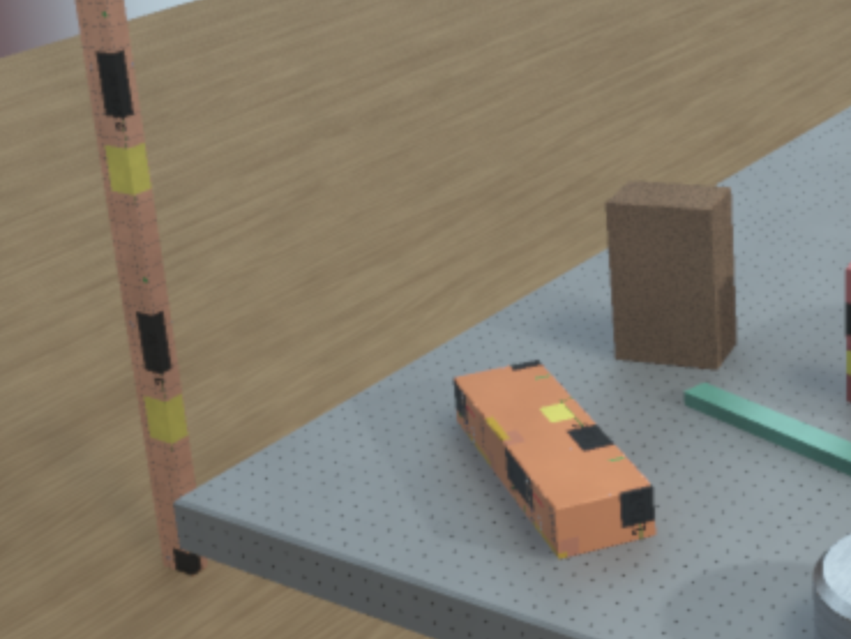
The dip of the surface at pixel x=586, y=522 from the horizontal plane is 90°.
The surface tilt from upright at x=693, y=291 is 0°.
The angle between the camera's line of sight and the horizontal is 23°.
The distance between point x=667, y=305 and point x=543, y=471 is 18.3 cm.
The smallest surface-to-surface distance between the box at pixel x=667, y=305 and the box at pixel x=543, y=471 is 6.7 cm.
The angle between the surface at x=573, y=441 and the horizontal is 0°.
